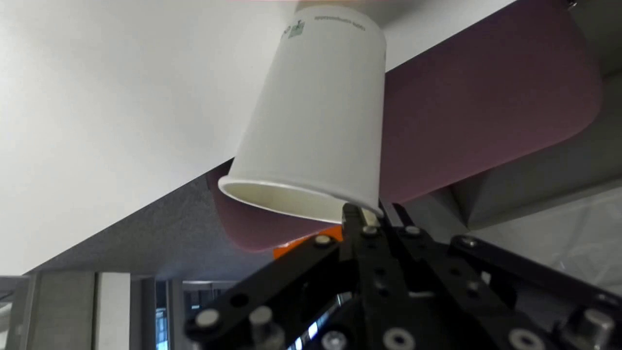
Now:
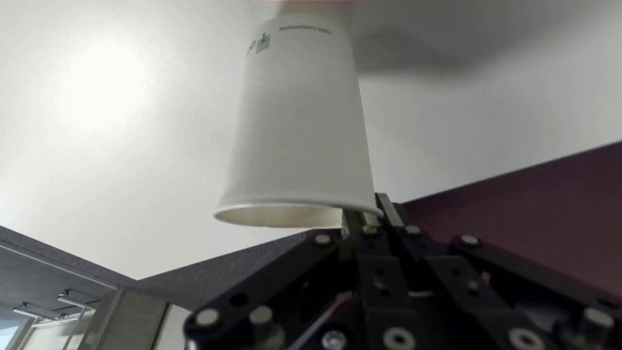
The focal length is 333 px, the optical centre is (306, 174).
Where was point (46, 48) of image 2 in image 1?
out of view
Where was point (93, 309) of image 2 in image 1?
[8, 303]
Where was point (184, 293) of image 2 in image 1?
[111, 258]
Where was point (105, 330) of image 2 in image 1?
[31, 319]
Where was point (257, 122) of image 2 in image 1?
moved
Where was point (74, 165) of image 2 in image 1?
out of view
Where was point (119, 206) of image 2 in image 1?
out of view
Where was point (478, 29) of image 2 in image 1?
out of view
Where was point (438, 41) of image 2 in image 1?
out of view
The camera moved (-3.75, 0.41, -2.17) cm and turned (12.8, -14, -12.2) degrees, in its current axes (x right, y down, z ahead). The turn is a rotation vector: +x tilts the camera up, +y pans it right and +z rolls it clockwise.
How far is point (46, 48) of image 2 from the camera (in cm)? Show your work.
Same point in image 1: out of view, so can't triangulate
Estimated depth ≈ 20.9 cm
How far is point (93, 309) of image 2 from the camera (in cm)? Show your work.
Same point in image 1: (8, 303)
Lens distortion: small
Without the rotation = (8, 303) rotated by (-12.8, 14, 12.2) degrees = (88, 310)
Disparity in x = 88 - 93 = -5 px, too small to triangulate
Estimated depth ≈ 343.9 cm
